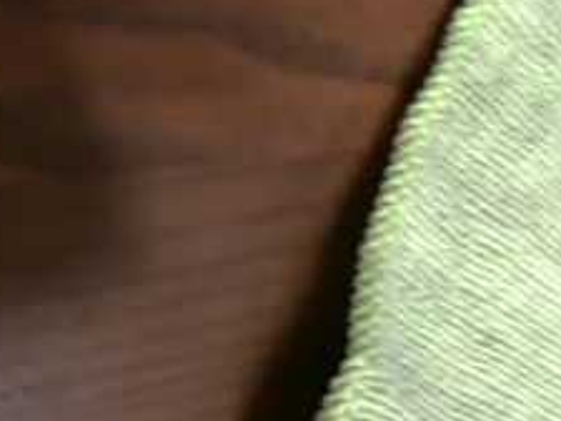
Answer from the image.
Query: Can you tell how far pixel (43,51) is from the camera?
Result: It's 11 centimetres away.
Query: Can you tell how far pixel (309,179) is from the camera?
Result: It's 14 centimetres away.
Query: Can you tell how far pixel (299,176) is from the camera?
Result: It's 14 centimetres away.
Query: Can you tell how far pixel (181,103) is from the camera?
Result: It's 12 centimetres away.
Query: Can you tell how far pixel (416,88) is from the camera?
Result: It's 15 centimetres away.
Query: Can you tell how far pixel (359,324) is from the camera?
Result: It's 14 centimetres away.
